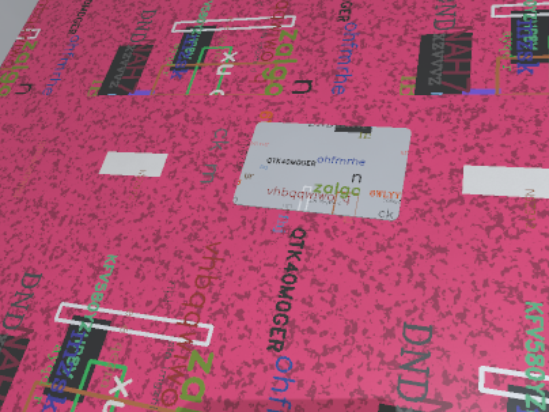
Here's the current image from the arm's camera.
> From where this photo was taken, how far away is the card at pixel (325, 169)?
9.8 in
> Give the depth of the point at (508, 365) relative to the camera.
7.2 in
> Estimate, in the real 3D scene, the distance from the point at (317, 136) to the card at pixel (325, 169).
0.9 in
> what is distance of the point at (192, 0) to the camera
13.7 in
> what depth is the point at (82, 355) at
9.2 in
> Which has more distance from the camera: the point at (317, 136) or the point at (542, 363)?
the point at (317, 136)
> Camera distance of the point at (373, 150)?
9.8 in
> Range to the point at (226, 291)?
9.1 in
